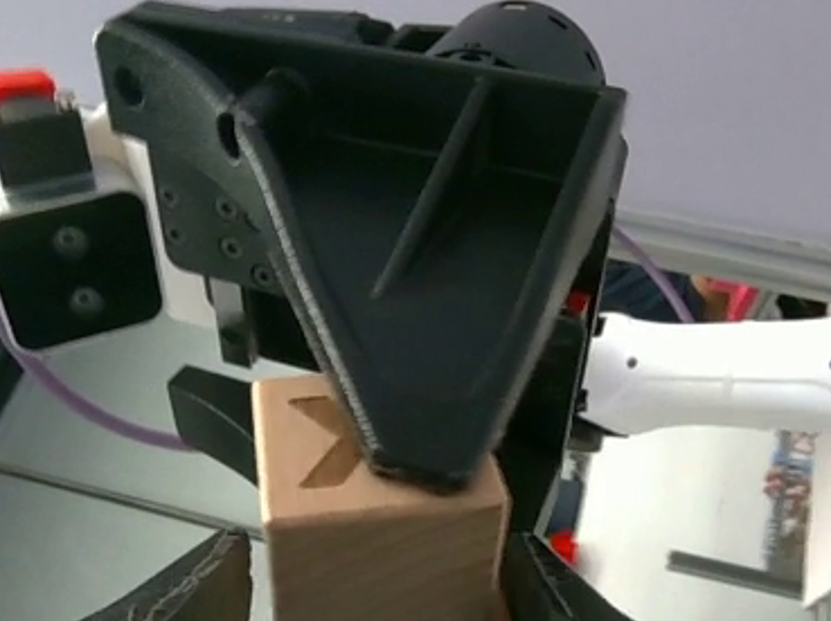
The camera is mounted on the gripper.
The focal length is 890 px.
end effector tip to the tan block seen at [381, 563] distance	0.037 m.
